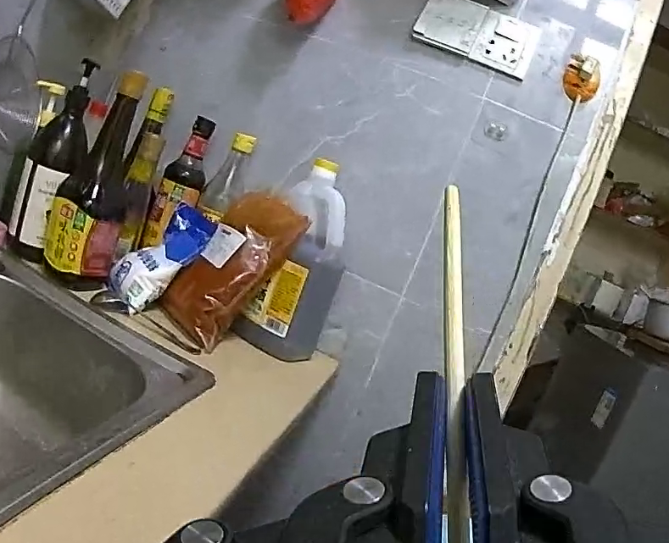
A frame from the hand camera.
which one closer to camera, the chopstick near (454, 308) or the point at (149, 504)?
chopstick near (454, 308)
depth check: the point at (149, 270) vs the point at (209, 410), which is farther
point at (149, 270)
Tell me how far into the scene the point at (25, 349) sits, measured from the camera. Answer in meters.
0.529
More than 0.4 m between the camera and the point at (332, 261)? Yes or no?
yes
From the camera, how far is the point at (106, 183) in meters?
0.582
